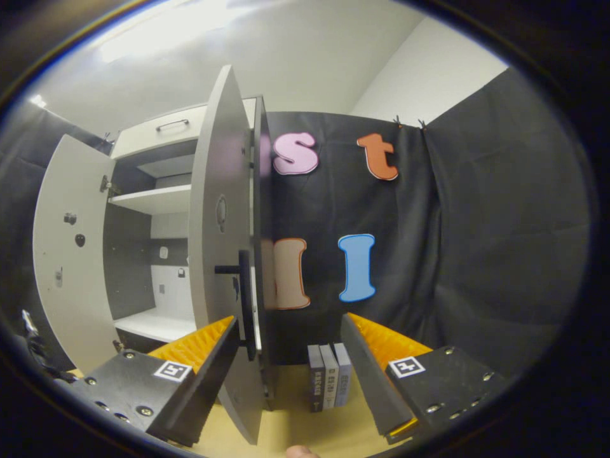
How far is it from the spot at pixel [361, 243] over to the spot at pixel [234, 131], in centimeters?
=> About 63.0 centimeters.
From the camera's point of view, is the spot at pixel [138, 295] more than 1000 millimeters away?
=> no
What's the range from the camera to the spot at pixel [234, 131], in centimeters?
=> The spot at pixel [234, 131] sits about 28.7 centimeters away.
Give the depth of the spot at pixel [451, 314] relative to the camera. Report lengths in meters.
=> Somewhere near 0.619 meters.
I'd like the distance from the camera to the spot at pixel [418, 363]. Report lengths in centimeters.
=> 6.5 centimeters, roughly.
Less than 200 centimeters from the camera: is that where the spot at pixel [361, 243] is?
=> yes
